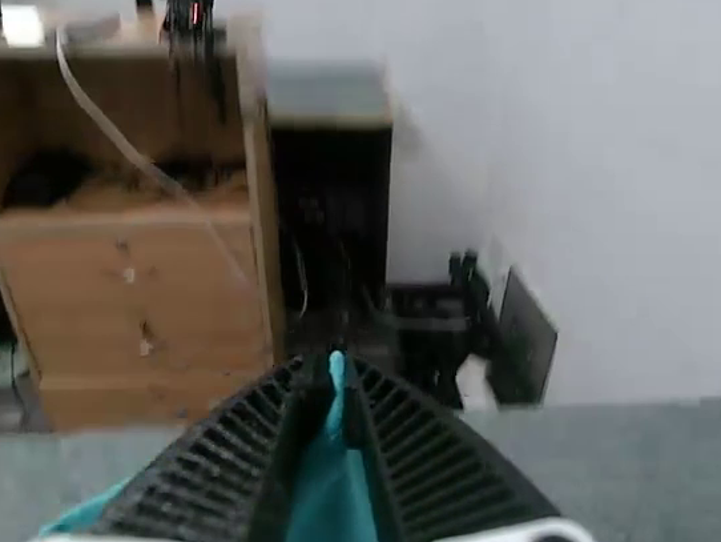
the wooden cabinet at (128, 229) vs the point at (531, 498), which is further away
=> The wooden cabinet at (128, 229)
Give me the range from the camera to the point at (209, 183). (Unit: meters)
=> 1.251 metres
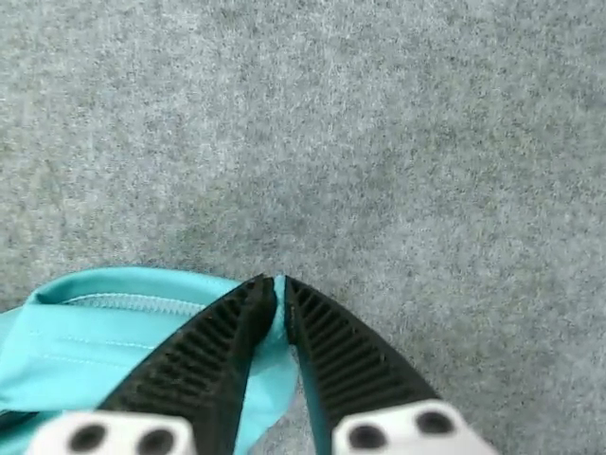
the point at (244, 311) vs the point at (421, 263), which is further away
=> The point at (421, 263)
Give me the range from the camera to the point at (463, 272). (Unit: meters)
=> 0.213 metres
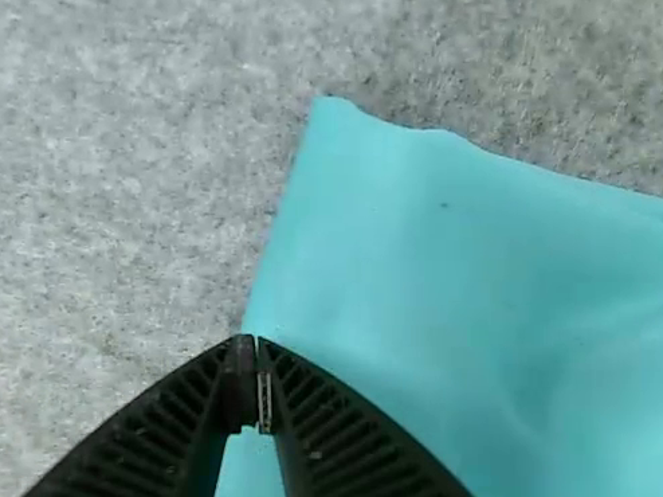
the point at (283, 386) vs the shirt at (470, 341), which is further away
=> The shirt at (470, 341)
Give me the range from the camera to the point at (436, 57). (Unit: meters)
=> 0.152 metres
